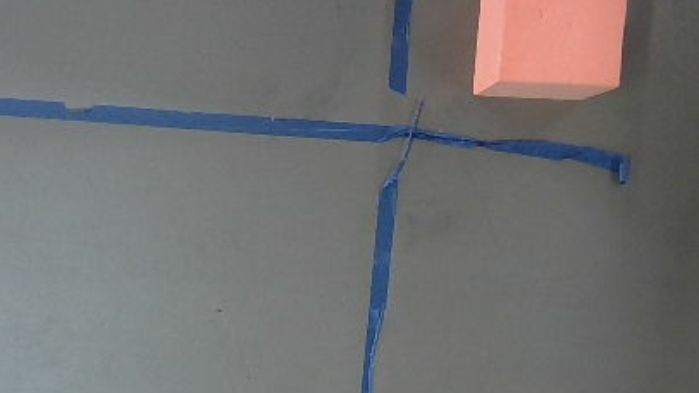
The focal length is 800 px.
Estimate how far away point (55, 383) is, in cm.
48.3
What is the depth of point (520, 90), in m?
0.42
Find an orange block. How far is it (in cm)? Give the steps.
Position in the image: (551, 18)
Edge pixels: (479, 26), (622, 31)
Span in the image = √((622 - 479)² + (31 - 26)²) = 143 px
Real span ≈ 7.3 cm
Depth = focal length · real span / span in the image = 800 · 7.3 / 143 = 40.8 cm
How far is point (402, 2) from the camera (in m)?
0.45
